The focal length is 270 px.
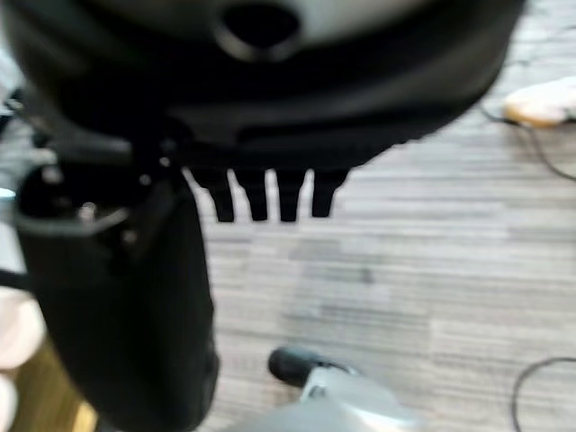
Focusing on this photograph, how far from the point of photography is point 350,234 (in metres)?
0.65

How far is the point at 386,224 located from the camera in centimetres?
63.5

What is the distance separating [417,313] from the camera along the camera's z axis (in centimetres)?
54.8

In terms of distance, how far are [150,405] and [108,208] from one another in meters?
0.05

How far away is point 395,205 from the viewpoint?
2.122 feet

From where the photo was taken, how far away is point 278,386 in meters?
0.56

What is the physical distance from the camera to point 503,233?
564 millimetres

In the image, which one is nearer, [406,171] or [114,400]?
[114,400]

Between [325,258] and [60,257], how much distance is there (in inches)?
24.00

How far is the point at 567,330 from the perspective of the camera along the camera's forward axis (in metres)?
0.47

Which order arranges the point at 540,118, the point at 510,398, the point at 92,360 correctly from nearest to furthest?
the point at 92,360 < the point at 510,398 < the point at 540,118

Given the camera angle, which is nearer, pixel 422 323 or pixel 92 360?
pixel 92 360

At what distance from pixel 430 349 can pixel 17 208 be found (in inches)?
24.36

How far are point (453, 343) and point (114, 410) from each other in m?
0.60

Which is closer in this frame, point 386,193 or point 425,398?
point 425,398

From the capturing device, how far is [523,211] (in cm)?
57.1

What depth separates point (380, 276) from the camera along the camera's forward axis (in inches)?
23.38

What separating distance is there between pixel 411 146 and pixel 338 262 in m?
0.36

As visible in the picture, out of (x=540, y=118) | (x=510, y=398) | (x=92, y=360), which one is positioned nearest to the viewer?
(x=92, y=360)

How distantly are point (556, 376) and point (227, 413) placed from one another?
24.15 inches

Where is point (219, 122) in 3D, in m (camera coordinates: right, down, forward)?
(-0.013, -0.020, 0.053)

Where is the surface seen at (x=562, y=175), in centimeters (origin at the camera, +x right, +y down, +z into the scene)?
(59.3, -10.6, 57.6)

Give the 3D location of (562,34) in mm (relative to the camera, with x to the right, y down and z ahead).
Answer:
(729, -505, 690)
